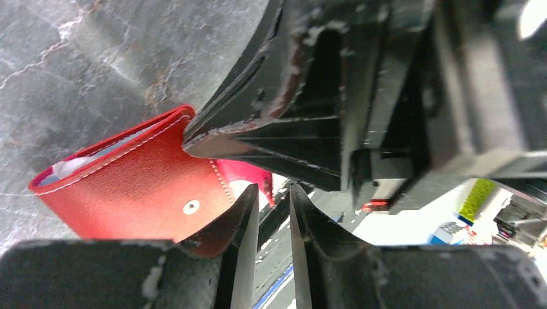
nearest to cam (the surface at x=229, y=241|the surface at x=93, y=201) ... surface at x=229, y=241
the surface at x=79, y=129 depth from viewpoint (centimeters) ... 12.4
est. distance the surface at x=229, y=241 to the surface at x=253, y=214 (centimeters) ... 3.1
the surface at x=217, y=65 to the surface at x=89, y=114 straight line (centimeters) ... 6.4
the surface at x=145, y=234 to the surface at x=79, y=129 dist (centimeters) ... 6.1
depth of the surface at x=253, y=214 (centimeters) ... 10.6
